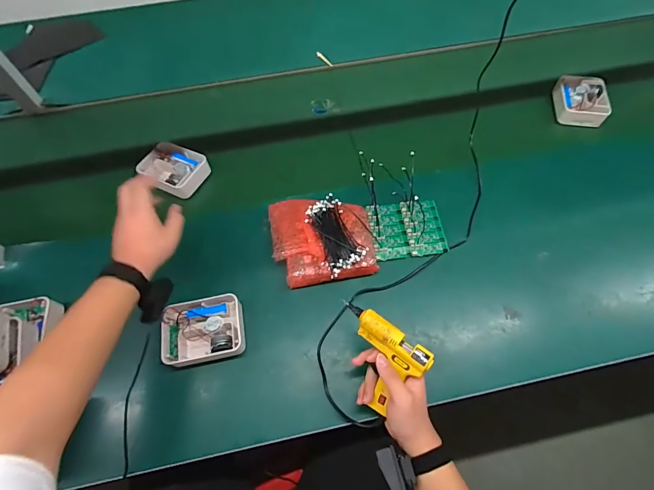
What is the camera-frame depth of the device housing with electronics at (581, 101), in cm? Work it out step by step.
Edge pixels: (552, 102), (610, 102)
True size parallel to the image plane ~ 13.7 cm
Size in the image = 610 - 552 = 58 px
Focal length ~ 360 px
Depth = focal length * true size / size in the image = 360 * 13.7 / 58 = 85.0 cm
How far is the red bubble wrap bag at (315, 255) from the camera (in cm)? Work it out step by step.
Edge pixels: (272, 243), (373, 243)
True size parallel to the image plane ~ 19.2 cm
Size in the image = 373 - 272 = 101 px
Depth = focal length * true size / size in the image = 360 * 19.2 / 101 = 68.4 cm
